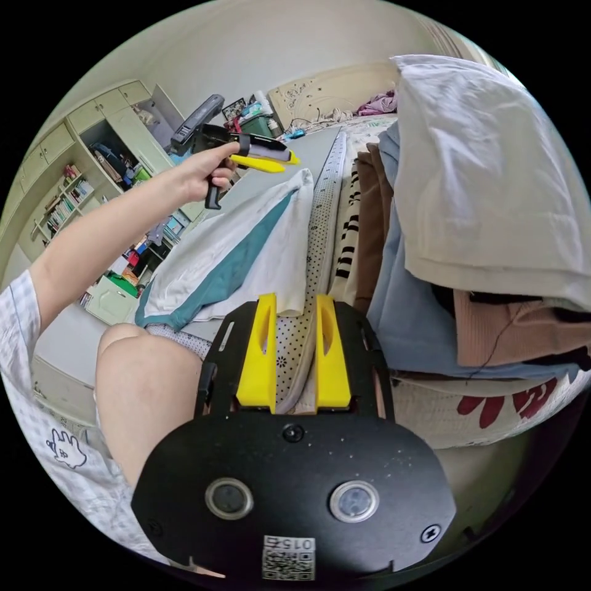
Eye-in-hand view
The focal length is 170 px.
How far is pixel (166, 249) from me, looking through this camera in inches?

Approximately 100.3 inches.

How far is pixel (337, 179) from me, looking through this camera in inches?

Approximately 18.7 inches.

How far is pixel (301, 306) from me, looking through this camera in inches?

Approximately 11.0 inches.

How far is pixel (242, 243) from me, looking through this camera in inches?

Approximately 16.9 inches.

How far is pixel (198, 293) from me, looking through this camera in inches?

Approximately 15.0 inches.

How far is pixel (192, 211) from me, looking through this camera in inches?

Approximately 118.6 inches.

